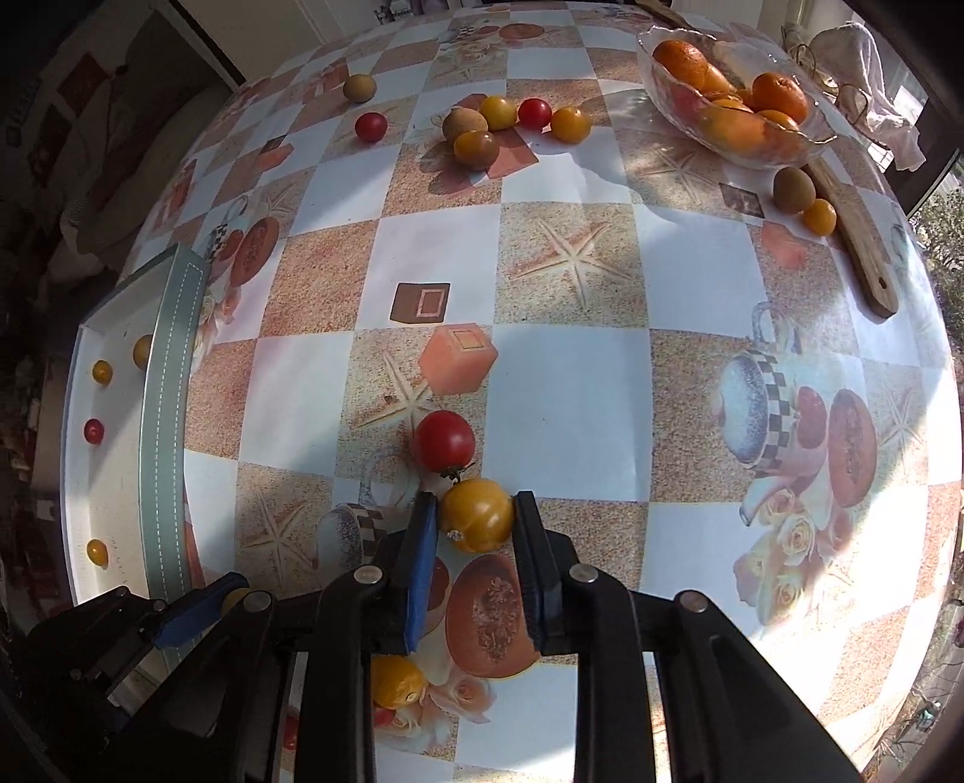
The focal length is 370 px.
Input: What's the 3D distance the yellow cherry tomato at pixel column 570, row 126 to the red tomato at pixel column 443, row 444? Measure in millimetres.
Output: roughly 175 millimetres
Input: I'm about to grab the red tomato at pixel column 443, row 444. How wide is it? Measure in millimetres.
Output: roughly 22 millimetres
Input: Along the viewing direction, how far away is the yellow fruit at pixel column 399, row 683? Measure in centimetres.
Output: roughly 11.0 centimetres
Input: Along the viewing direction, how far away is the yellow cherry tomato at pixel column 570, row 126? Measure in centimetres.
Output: roughly 14.8 centimetres
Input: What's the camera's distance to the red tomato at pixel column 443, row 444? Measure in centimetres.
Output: roughly 12.4 centimetres
